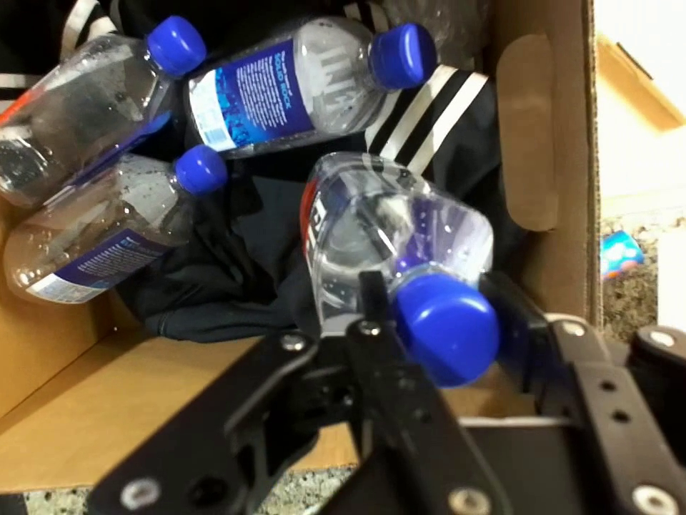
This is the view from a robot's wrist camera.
farther one between the blue cap at (x=447, y=330) and the point at (x=479, y=54): the point at (x=479, y=54)
range to the point at (x=225, y=53): 368 mm
range to the point at (x=166, y=372): 422 mm
the point at (x=219, y=45) range from camera: 369 mm
the point at (x=91, y=481) range from camera: 286 mm
